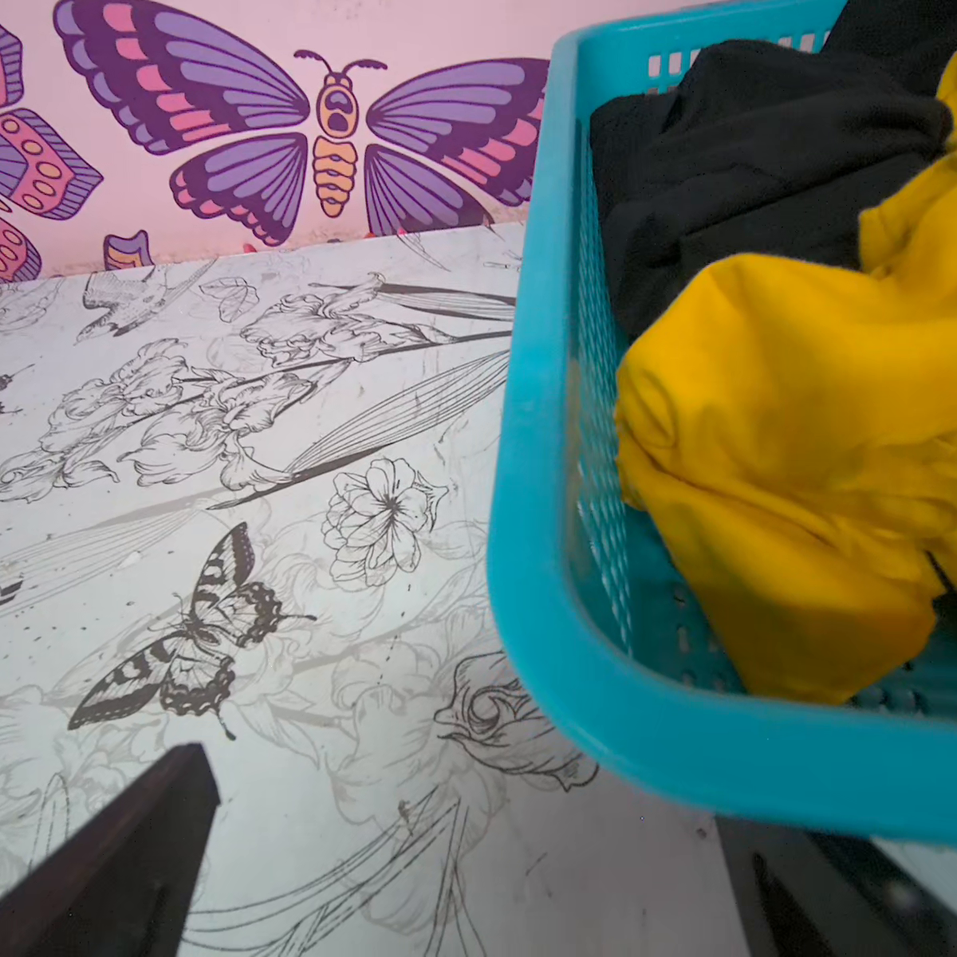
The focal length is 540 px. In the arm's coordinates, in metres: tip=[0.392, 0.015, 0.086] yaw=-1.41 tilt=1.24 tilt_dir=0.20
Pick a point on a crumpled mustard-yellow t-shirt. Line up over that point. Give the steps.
Crumpled mustard-yellow t-shirt: pixel (911, 414)
Where the gripper would land: (498, 869)
Error right in the image ~ 0.100 m
Error up in the image ~ 0.060 m
Image right, in the arm's axes = (cos(yaw), sin(yaw)) = (cos(-1.41), sin(-1.41)) = (0.160, -0.987)
Image up, in the arm's axes = (-sin(yaw), cos(yaw)) = (0.987, 0.160)
Move = error right * image right + error up * image up = 0.100 * (0.160, -0.987) + 0.060 * (0.987, 0.160) = (0.075, -0.089) m
Goal = tip + move = (0.392, 0.015) + (0.075, -0.089) = (0.467, -0.074) m
Distance to move = sqrt(0.075**2 + (-0.089)**2) = 0.116 m
Lined up already (within 0.02 m)? 0.116 >= 0.02, so no
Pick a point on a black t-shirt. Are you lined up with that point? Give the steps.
Black t-shirt: pixel (744, 156)
Where the gripper would land: (498, 869)
Error right in the image ~ 0.104 m
Error up in the image ~ 0.181 m
Image right, in the arm's axes = (cos(yaw), sin(yaw)) = (cos(-1.41), sin(-1.41)) = (0.160, -0.987)
Image up, in the arm's axes = (-sin(yaw), cos(yaw)) = (0.987, 0.160)
Move = error right * image right + error up * image up = 0.104 * (0.160, -0.987) + 0.181 * (0.987, 0.160) = (0.195, -0.074) m
Goal = tip + move = (0.392, 0.015) + (0.195, -0.074) = (0.587, -0.059) m
Distance to move = sqrt(0.195**2 + (-0.074)**2) = 0.209 m
Lined up (within 0.02 m)? 0.209 >= 0.02, so no
